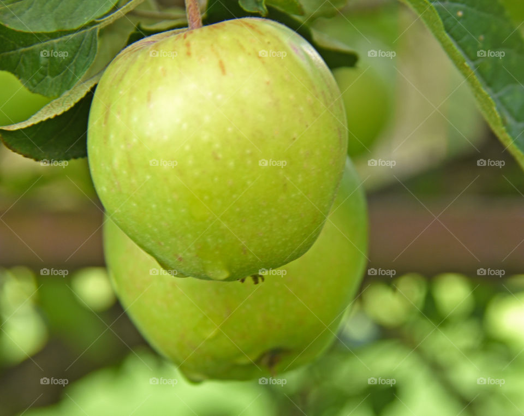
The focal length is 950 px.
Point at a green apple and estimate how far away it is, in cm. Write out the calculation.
Location: (245, 305)
Endpoints: (136, 325), (361, 275)
Size in the image = sqrt((361 - 136)^2 + (325 - 275)^2) = 230 px
Physical size ≈ 6.6 cm
Depth = focal length * physical size / size in the image = 950 * 6.6 / 230 = 27.3 cm
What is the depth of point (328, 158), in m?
0.23
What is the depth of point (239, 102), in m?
0.21
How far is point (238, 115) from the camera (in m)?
0.21
